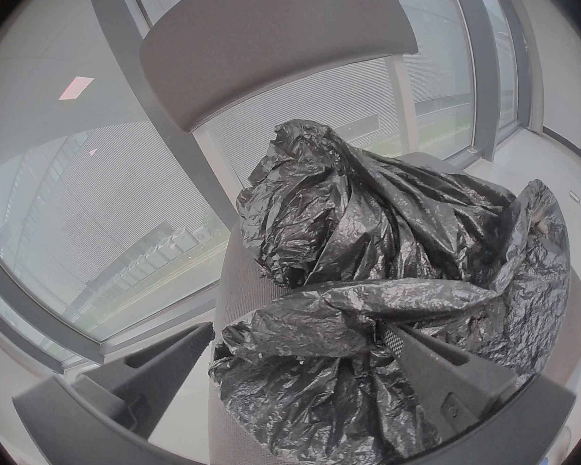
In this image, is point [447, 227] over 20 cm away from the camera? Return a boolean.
False
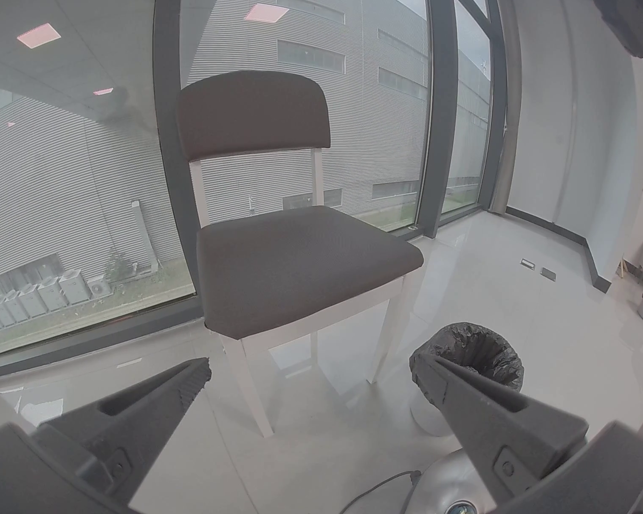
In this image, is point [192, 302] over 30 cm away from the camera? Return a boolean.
True
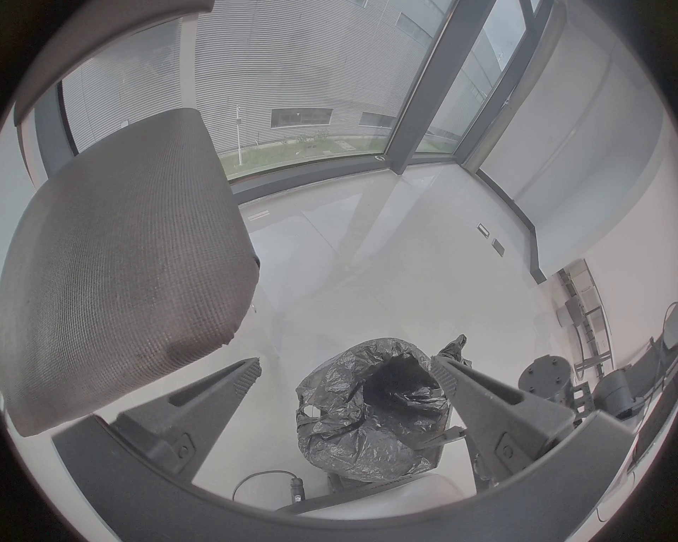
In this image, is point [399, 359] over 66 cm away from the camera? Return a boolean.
False
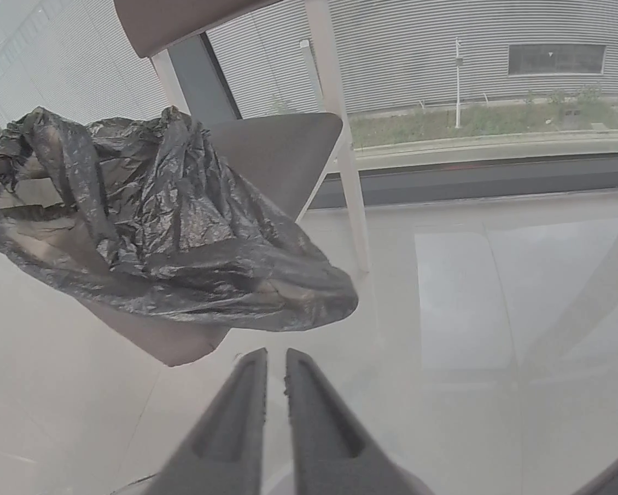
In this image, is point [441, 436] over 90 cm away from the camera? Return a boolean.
False
